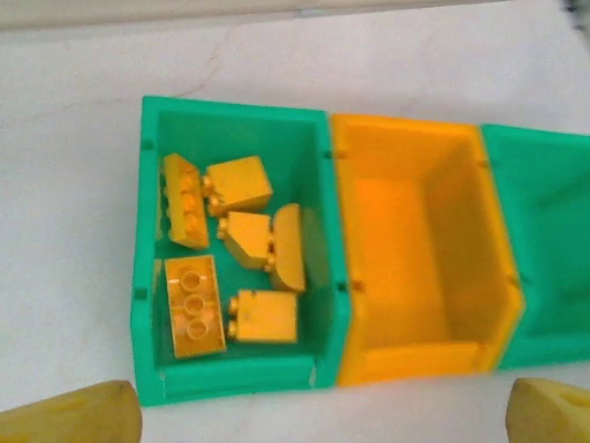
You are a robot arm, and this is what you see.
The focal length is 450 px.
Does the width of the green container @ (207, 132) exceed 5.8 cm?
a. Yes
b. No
a.
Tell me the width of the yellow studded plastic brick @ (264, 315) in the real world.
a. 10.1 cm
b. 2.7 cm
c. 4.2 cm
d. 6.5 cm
c.
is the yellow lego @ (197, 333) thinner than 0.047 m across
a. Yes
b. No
a.
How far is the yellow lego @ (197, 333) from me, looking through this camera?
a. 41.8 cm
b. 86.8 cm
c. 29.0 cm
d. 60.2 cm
c.
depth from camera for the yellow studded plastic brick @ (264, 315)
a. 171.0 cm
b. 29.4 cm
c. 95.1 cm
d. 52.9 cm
b.
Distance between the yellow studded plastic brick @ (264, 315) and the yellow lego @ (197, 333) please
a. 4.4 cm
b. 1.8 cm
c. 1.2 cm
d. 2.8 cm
a.
